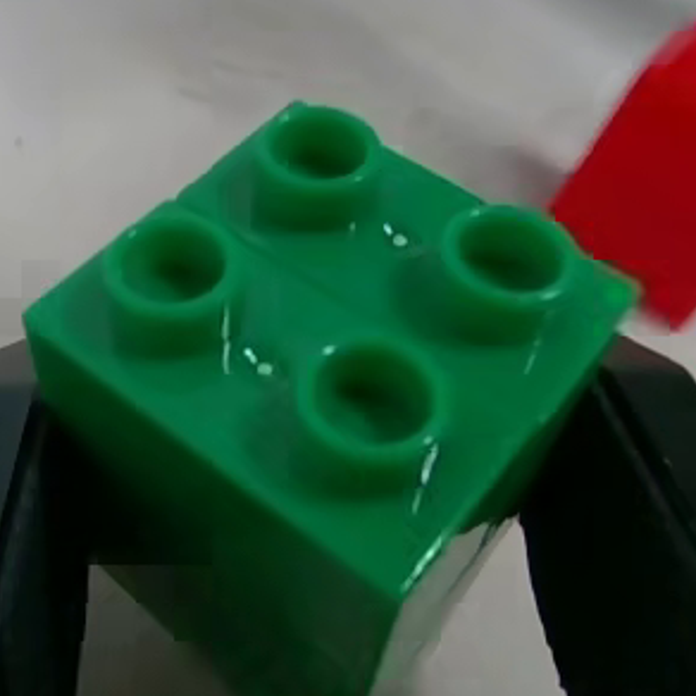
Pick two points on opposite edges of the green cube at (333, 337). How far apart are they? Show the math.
Real size ≈ 4.8 cm
Endpoints: (137, 599), (449, 184)
Size in the image = √((449 - 137)² + (599 - 184)²) = 519 px
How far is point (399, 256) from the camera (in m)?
0.079
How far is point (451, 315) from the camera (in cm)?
7.4
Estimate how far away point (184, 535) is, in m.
0.076
